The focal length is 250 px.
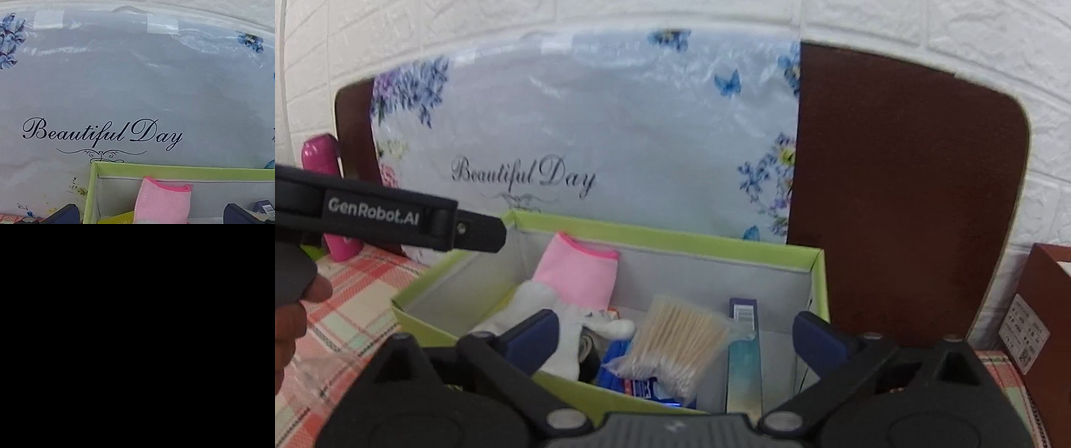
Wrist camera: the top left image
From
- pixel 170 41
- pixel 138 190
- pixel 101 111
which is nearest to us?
pixel 170 41

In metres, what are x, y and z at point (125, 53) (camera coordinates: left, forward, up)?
(0.011, 0.232, 0.055)

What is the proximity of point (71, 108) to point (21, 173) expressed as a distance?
10.9 cm

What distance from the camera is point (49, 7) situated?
227 millimetres

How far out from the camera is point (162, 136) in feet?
0.87

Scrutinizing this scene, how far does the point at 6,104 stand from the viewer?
24.1cm

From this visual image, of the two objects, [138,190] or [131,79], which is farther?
[138,190]

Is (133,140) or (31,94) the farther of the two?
(133,140)

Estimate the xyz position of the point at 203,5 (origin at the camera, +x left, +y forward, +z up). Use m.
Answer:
(-0.066, 0.238, 0.111)

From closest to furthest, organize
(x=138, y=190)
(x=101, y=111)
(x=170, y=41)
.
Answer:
(x=170, y=41)
(x=101, y=111)
(x=138, y=190)

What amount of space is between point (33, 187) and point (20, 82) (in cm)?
13.3

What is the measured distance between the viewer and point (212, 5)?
0.783ft

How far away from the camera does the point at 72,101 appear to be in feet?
0.81

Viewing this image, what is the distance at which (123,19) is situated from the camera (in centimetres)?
22.4

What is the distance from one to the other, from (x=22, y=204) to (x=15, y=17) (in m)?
0.23

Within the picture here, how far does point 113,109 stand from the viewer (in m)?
0.25

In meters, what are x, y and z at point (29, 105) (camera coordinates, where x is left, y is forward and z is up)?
(0.110, 0.243, 0.009)

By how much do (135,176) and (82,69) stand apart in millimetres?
131

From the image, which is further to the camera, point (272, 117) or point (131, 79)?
point (272, 117)

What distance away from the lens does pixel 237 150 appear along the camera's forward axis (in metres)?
0.28

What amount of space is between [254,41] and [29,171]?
28.9 cm

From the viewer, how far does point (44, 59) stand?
22.8cm

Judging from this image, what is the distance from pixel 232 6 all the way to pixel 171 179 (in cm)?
20.3
